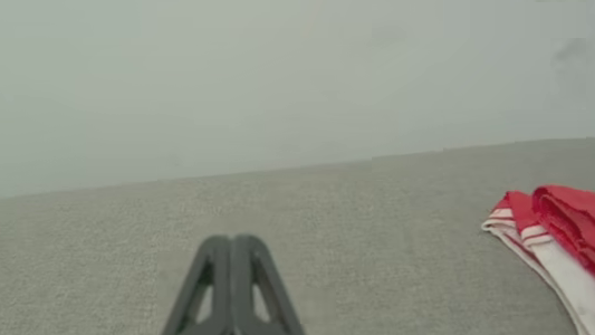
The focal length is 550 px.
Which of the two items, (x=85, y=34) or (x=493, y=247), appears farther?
(x=85, y=34)

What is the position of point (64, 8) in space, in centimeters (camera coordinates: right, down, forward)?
(-27.7, -19.0, 63.2)

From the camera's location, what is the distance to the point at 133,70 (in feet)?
2.175

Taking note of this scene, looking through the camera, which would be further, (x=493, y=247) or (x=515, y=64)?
(x=515, y=64)

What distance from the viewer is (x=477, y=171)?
1.484ft

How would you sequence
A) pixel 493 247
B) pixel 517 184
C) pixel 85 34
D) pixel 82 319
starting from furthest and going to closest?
pixel 85 34 > pixel 517 184 > pixel 493 247 > pixel 82 319

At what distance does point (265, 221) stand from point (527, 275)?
0.569 feet

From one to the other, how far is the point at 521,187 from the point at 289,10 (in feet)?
1.134

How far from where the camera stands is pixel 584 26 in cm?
67.0

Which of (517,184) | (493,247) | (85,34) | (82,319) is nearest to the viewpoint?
(82,319)

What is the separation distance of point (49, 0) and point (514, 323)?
23.51 inches

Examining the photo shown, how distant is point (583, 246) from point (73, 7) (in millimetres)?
581

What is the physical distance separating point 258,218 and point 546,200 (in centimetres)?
18.7

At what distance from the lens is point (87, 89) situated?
2.196 feet

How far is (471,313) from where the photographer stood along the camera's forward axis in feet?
0.965

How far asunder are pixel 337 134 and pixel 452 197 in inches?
12.18

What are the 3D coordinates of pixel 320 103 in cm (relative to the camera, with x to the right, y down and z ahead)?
(2.6, -7.9, 69.1)

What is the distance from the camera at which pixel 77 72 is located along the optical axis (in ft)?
2.166

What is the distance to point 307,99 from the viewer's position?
2.260 ft

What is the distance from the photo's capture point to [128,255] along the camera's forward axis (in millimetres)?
368

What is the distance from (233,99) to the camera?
68.4cm

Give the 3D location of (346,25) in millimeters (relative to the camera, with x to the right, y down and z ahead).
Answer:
(53, -164, 657)
